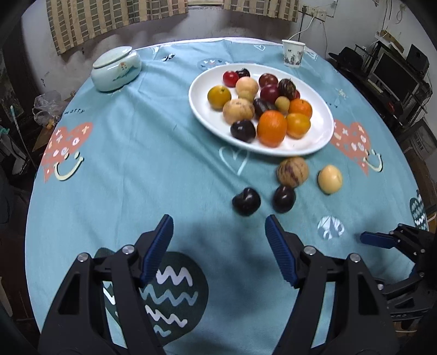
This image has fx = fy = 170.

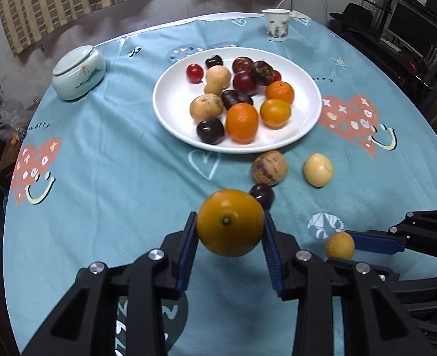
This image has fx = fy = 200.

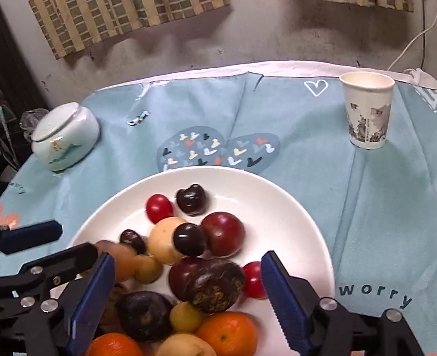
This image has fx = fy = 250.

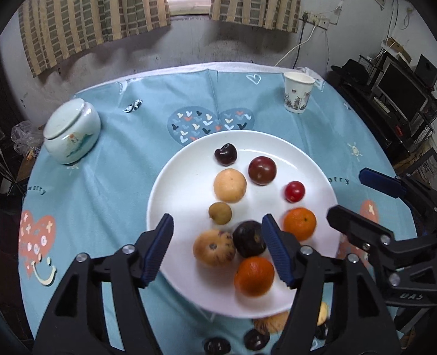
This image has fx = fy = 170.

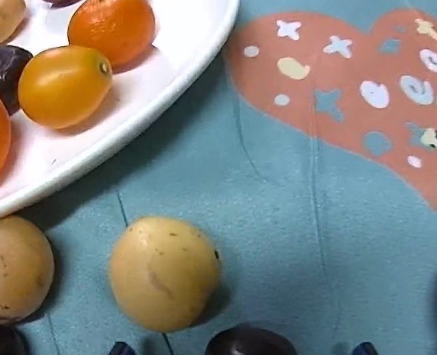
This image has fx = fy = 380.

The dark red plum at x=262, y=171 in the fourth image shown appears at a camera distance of 22.0 cm.
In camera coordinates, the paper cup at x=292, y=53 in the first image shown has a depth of 35.4 cm.
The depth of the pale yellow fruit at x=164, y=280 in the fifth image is 10.6 cm.
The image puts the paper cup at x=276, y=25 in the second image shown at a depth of 37.2 cm.
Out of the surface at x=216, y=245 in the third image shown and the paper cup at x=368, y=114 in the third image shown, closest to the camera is the surface at x=216, y=245 in the third image shown.
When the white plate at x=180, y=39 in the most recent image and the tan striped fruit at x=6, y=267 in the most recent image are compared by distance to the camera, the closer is the tan striped fruit.
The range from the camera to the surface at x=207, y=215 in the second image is 9.8 cm.
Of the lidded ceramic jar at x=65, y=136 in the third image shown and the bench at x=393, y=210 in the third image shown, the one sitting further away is the lidded ceramic jar.
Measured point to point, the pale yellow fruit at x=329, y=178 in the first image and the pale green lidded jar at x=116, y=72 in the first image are 44.8 cm apart.
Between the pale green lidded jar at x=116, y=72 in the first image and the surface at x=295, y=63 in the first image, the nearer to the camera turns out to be the pale green lidded jar at x=116, y=72 in the first image.
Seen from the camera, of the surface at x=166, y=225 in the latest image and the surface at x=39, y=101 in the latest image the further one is the surface at x=39, y=101 in the latest image.
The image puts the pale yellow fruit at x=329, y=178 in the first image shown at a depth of 18.4 cm.
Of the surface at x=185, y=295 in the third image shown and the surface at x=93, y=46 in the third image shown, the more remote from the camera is the surface at x=93, y=46 in the third image shown.
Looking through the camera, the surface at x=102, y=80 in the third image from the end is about 111.0 cm away.
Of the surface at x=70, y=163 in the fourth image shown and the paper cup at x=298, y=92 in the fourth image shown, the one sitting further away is the paper cup at x=298, y=92 in the fourth image shown.
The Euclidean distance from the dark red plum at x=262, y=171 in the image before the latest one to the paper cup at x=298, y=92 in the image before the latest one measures 21.6 cm.
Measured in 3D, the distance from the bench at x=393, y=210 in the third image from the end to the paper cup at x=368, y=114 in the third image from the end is 10.9 cm.
